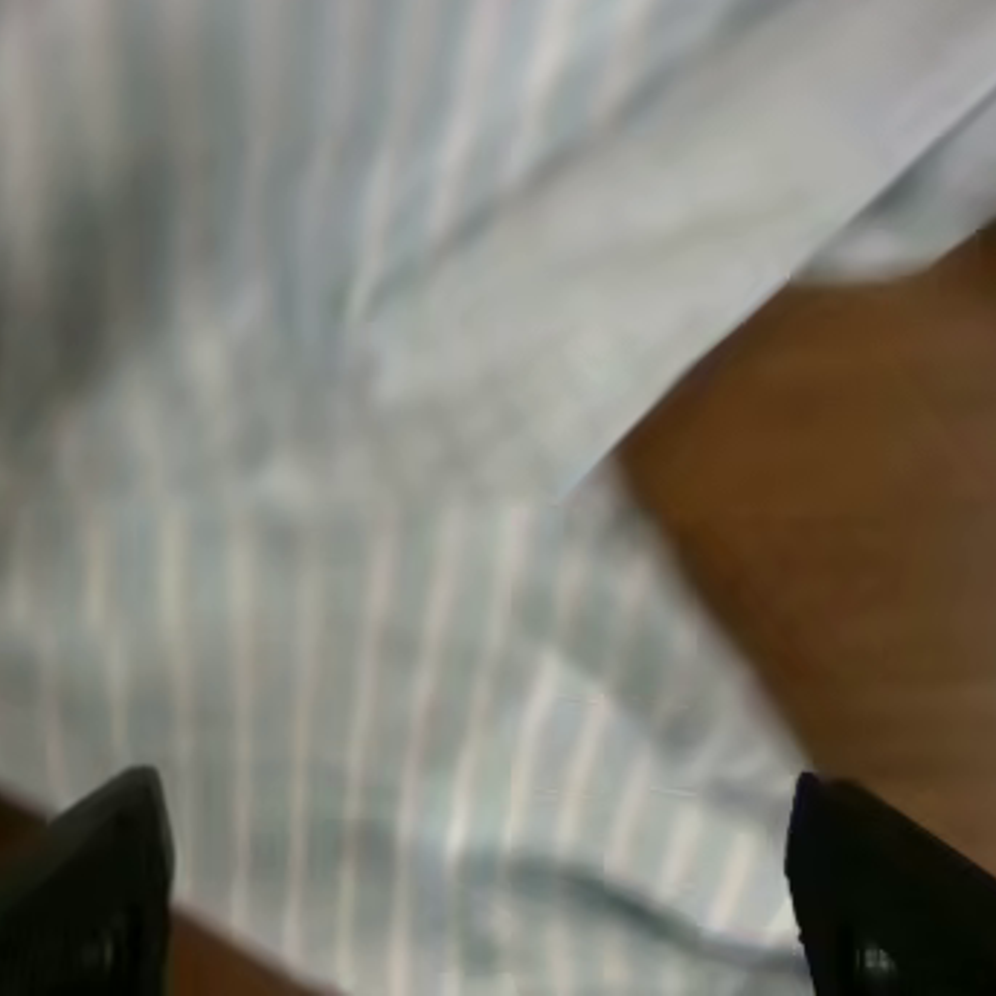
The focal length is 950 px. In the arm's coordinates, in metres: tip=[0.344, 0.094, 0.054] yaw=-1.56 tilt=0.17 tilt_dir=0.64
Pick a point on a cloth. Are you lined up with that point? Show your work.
Cloth: pixel (288, 230)
Going straight down, the gripper lands at: (544, 569)
Gap right in the picture ≈ -0.040 m
Gap up in the picture ≈ 0.054 m
Picture right, in the arm's axes = (cos(yaw), sin(yaw)) = (cos(-1.56), sin(-1.56)) = (0.011, -1.000)
Picture up, in the arm's axes = (-sin(yaw), cos(yaw)) = (1.000, 0.011)
Move = gap right × picture right + gap up × picture up = -0.040 × (0.011, -1.000) + 0.054 × (1.000, 0.011) = (0.054, 0.041) m
Goal = tip + move = (0.344, 0.094) + (0.054, 0.041) = (0.398, 0.135) m
Distance to move = √(0.054² + 0.041²) = 0.068 m
Lined up (within 0.02 m)? 0.068 ≥ 0.02, so no
